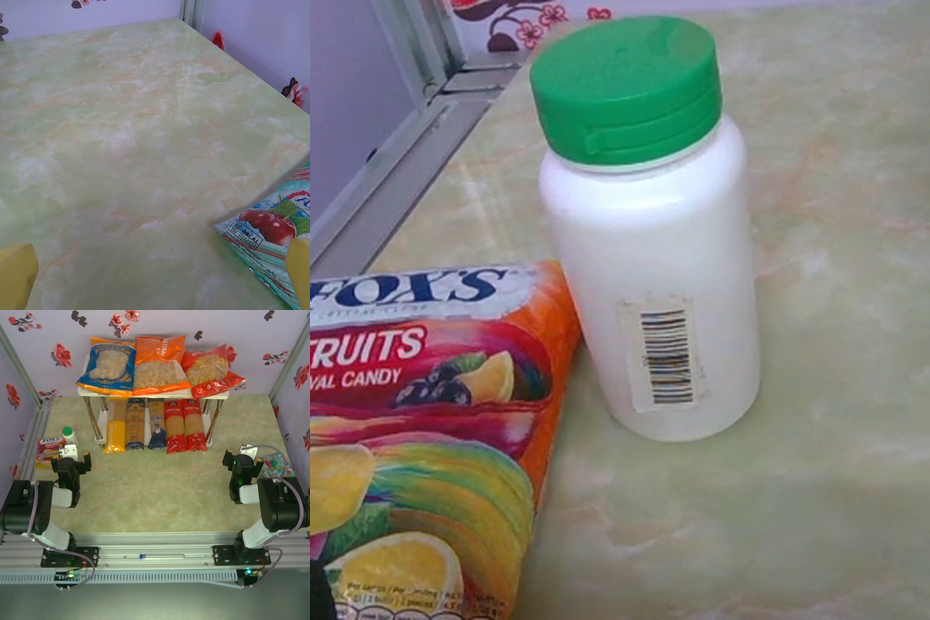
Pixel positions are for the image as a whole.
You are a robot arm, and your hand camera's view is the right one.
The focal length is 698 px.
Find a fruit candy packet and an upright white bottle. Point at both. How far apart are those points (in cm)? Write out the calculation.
Fruit candy packet: pixel (385, 482), depth: about 17.1 cm
Upright white bottle: pixel (650, 252), depth: about 15.3 cm
Gap in the image plane: about 8.5 cm
Depth gap = 17.1 - 15.3 = 1.8 cm
Straight-line distance = sqrt(gap in the image plane^2 + depth gap^2) = sqrt(8.5^2 + 1.8^2) = 8.7 cm
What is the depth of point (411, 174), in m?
0.383
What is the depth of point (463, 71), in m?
0.472
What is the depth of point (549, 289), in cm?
21.9
